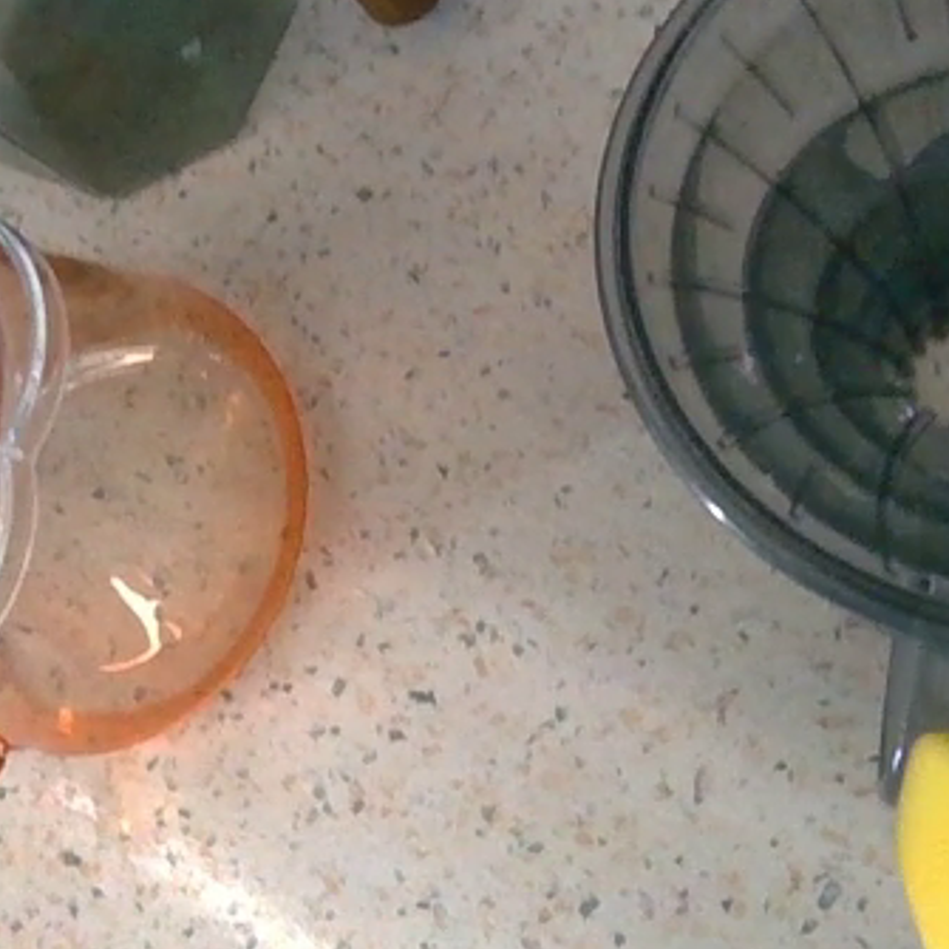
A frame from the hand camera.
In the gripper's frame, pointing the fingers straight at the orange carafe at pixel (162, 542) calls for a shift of 5.6 centimetres to the left and 6.8 centimetres down.
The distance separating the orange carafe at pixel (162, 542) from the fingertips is 16.2 centimetres.
